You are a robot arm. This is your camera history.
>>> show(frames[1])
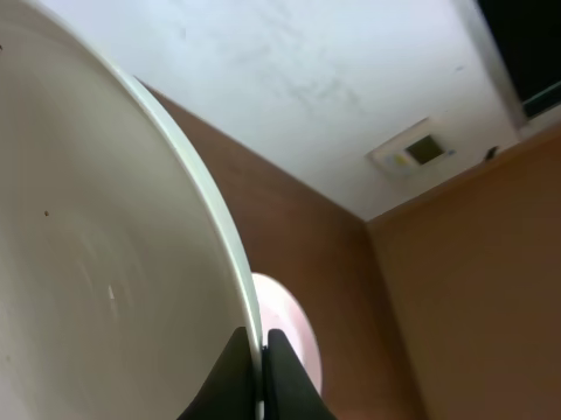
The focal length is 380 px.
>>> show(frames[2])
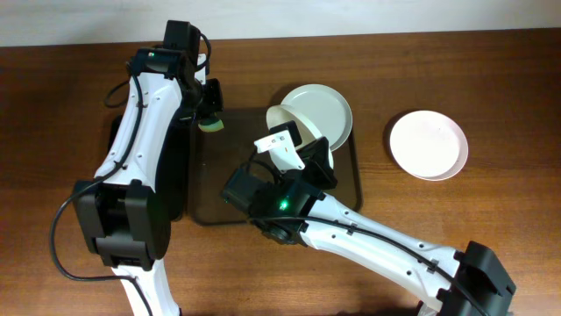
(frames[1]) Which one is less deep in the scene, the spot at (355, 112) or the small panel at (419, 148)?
spot at (355, 112)
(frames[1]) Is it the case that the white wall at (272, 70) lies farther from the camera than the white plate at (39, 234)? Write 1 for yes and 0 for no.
1
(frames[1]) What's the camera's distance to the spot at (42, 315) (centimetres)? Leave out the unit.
13.5
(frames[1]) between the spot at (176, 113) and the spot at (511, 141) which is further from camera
spot at (511, 141)
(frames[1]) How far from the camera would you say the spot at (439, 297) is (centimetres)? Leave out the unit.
80.4
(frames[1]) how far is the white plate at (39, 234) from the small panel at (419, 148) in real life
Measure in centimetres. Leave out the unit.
73.2
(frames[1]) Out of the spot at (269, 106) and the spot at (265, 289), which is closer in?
spot at (265, 289)
